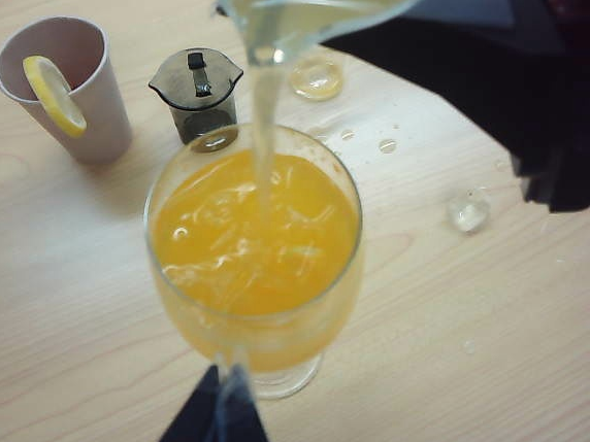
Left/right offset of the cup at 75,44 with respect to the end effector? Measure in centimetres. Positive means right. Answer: -13.4
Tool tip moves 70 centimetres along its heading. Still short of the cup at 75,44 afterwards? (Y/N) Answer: N
